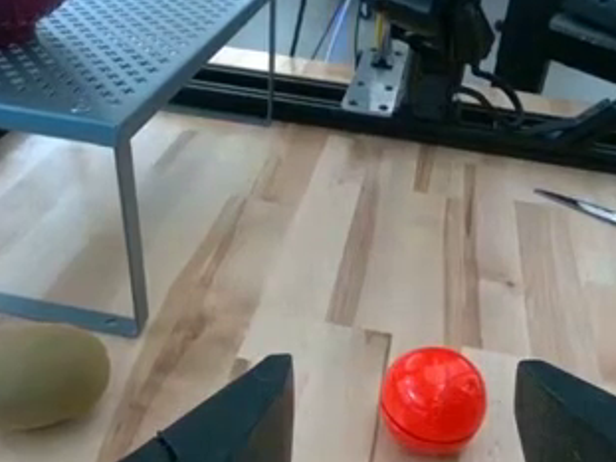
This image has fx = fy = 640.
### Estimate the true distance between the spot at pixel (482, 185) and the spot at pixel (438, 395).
Approximately 0.300 m.

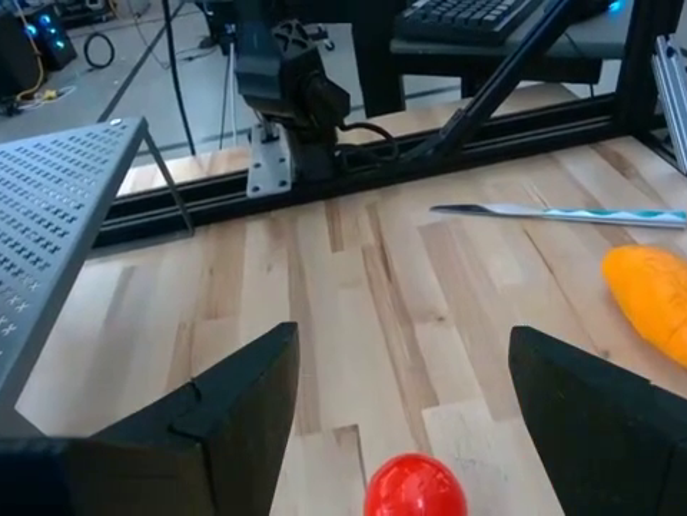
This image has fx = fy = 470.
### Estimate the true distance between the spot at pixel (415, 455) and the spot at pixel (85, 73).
Approximately 4.592 m.

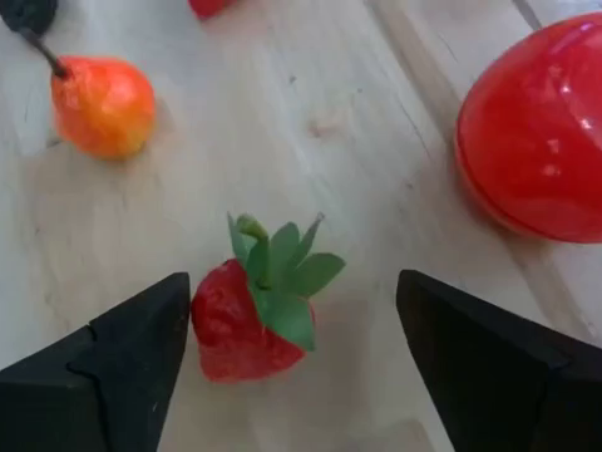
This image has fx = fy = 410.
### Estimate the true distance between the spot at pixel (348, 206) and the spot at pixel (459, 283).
Approximately 0.039 m.

